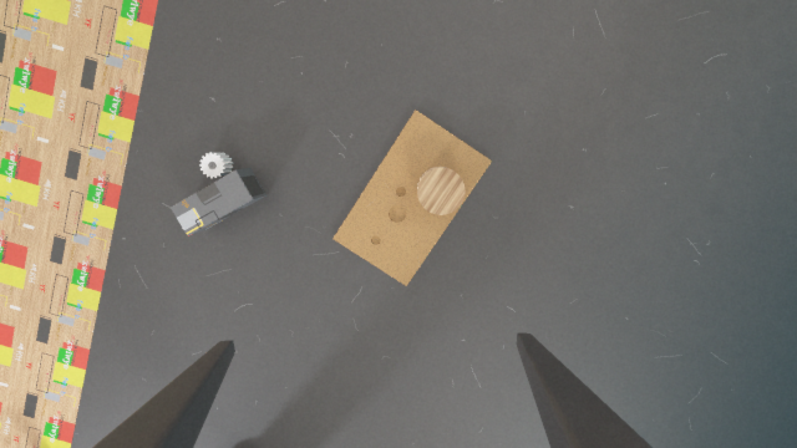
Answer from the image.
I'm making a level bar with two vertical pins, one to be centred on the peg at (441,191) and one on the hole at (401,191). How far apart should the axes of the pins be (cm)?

4.1

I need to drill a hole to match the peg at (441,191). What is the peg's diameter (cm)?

4.7

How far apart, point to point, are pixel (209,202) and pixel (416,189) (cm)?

20.8

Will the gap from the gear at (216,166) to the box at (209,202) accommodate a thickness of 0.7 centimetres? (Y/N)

N

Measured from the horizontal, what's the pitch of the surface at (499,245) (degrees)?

0

